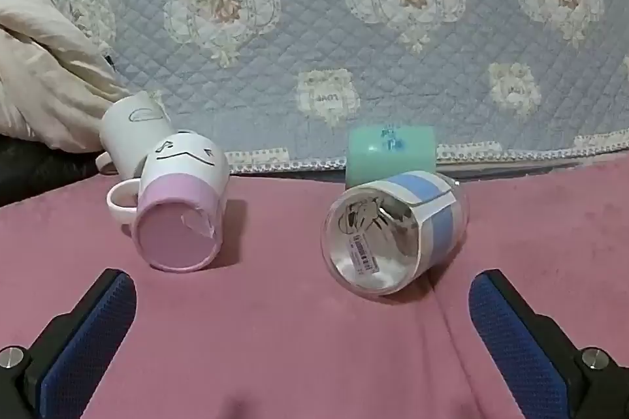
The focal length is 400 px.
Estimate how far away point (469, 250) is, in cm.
30.6
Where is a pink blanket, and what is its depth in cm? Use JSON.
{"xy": [269, 415], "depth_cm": 16.1}
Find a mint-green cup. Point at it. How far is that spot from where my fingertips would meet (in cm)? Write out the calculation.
Where the fingertips would meet: pixel (306, 266), depth ~ 12.9 cm
Mint-green cup: pixel (377, 149), depth ~ 38.8 cm
Forward = object depth - fingertip depth = 38.8 - 12.9 = 25.9 cm
Right of the fingertips ~ 7.2 cm
Down from the fingertips ~ -4.2 cm
Straight-line distance = sqrt(forward**2 + right**2 + down**2) = sqrt(25.9**2 + 7.2**2 + (-4.2)**2) = 27.2 cm
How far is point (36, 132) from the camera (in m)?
0.393
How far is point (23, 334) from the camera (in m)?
0.174
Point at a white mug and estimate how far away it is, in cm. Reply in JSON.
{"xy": [134, 123], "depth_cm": 37.4}
